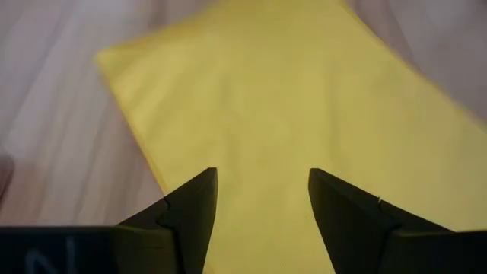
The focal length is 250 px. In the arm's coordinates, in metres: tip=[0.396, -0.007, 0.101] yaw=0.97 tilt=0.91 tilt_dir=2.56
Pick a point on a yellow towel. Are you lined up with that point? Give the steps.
Yellow towel: at (264, 92)
Where the gripper would land if it went straight down: (262, 232)
Offset right in the image ≈ 0.007 m
Offset up in the image ≈ 0.139 m
Image right, in the arm's axes = (cos(yaw), sin(yaw)) = (cos(0.97), sin(0.97)) = (0.565, 0.825)
Image up, in the arm's axes = (-sin(yaw), cos(yaw)) = (-0.825, 0.565)
Move = offset right * image right + offset up * image up = 0.007 * (0.565, 0.825) + 0.139 * (-0.825, 0.565) = (-0.111, 0.084) m
Goal = tip + move = (0.396, -0.007) + (-0.111, 0.084) = (0.285, 0.077) m
Length of the move = sqrt((-0.111)^2 + 0.084^2) = 0.139 m
Lined up (within 0.02 m)? 0.139 >= 0.02, so no
